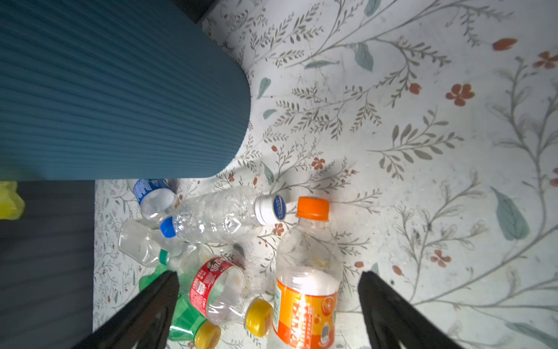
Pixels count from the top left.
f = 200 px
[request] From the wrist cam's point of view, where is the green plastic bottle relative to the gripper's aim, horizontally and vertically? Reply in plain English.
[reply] 10.1 cm left and 20.2 cm down to line up with the green plastic bottle.
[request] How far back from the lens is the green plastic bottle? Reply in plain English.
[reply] Approximately 25.9 cm.
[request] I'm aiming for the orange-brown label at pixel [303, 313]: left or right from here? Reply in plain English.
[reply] Right, that's it.
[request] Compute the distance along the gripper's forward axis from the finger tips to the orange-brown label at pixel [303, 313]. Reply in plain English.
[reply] Approx. 3.1 cm.
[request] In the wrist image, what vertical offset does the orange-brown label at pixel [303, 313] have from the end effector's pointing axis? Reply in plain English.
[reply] Approximately 8.1 cm down.
